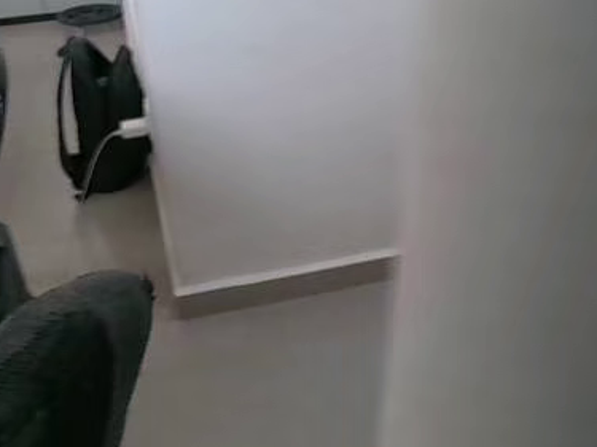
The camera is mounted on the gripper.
Taking depth into account, the surface at x=7, y=328 and the surface at x=66, y=342 are 0.8 cm apart.
Seen from the camera, the surface at x=105, y=325 lies at a depth of 8.2 cm.
From the look of it, the surface at x=66, y=342 is 7.5 cm from the camera.
Relative to the camera, the surface at x=7, y=328 sits at a depth of 7.6 cm.
Looking through the camera, the surface at x=121, y=377 is about 8.4 cm away.
The camera sees the surface at x=75, y=371 at a depth of 7.3 cm.
Looking through the camera, the surface at x=117, y=395 is about 8.1 cm away.
